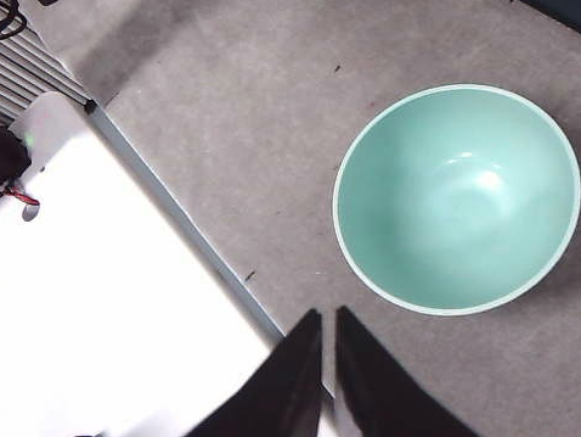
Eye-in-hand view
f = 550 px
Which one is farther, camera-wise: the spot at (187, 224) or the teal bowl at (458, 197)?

spot at (187, 224)

